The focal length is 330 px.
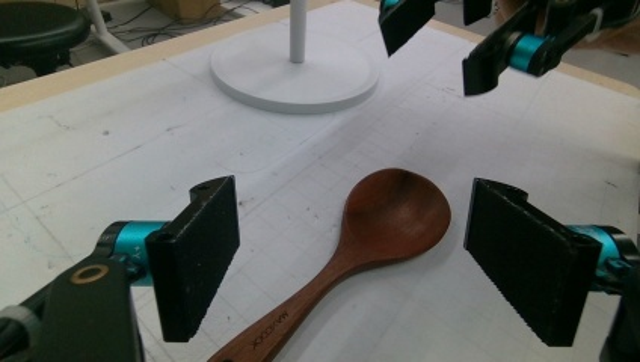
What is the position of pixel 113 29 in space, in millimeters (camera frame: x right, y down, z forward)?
(-1168, -859, 1839)

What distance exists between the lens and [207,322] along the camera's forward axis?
0.626 ft

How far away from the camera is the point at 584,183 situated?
31.1 cm

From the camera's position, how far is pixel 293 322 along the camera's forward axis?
0.182 m

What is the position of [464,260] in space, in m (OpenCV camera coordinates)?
(0.104, 0.057, 0.236)

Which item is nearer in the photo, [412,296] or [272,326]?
[272,326]

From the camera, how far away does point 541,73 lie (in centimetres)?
14.1

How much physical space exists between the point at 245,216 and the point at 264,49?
26.6 cm

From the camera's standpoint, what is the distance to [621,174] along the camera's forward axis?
0.327 meters

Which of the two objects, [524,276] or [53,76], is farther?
[53,76]

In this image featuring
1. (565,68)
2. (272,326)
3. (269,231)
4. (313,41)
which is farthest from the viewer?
(565,68)

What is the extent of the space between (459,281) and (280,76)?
0.926 ft

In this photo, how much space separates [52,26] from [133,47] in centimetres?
91.7

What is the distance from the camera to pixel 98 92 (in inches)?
13.45

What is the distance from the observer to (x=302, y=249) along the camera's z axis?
0.231 metres

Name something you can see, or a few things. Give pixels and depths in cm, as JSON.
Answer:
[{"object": "handle", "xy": [302, 300], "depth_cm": 19.2}]

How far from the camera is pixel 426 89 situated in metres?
0.410

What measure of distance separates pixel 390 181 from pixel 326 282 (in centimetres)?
10.5
